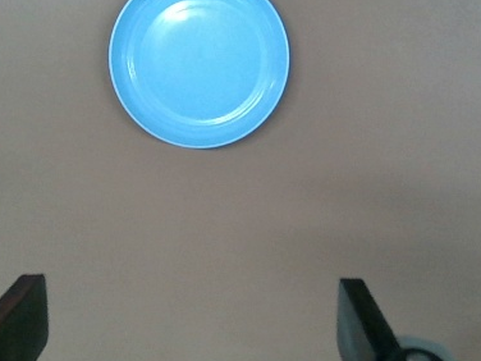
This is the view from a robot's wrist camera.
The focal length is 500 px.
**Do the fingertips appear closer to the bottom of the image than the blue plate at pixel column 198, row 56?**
yes

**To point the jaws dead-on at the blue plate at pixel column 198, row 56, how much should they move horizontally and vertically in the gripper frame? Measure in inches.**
left: 0.8; up: 2.8

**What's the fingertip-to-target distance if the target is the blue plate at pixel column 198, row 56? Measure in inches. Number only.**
16.3

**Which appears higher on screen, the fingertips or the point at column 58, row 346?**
the fingertips

